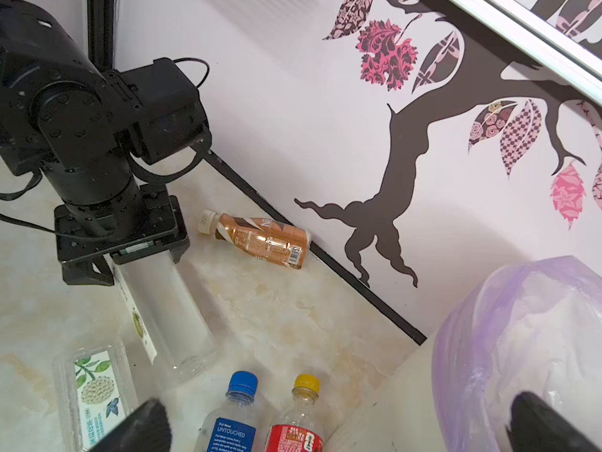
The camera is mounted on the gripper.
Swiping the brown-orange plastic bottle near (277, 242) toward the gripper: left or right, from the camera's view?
right
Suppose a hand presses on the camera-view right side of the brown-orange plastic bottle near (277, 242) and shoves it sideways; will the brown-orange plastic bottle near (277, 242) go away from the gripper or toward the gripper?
away from the gripper
